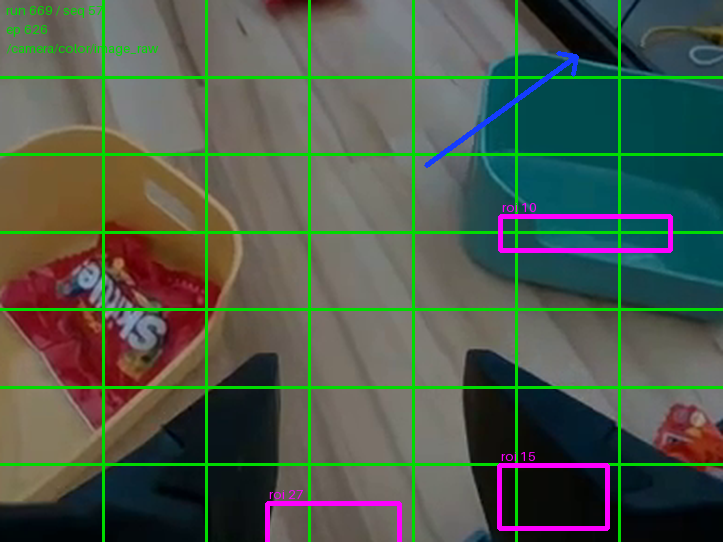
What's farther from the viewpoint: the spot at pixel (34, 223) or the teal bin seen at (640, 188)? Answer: The teal bin seen at (640, 188).
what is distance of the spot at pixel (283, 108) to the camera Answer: Around 34.3 centimeters.
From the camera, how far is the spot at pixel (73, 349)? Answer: Around 23.1 centimeters.
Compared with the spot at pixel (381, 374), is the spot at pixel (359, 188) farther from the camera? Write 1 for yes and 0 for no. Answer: 1
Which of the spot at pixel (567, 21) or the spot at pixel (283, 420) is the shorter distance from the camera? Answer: The spot at pixel (283, 420).
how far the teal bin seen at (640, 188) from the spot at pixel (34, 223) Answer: Around 30.3 centimeters.
